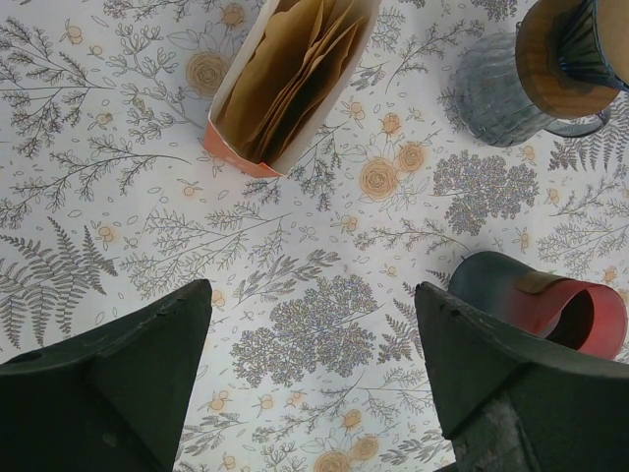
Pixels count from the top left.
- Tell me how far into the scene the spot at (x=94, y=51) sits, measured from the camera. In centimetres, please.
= 31.0
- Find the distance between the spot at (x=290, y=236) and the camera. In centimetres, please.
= 36.4
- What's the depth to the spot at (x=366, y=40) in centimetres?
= 24.6
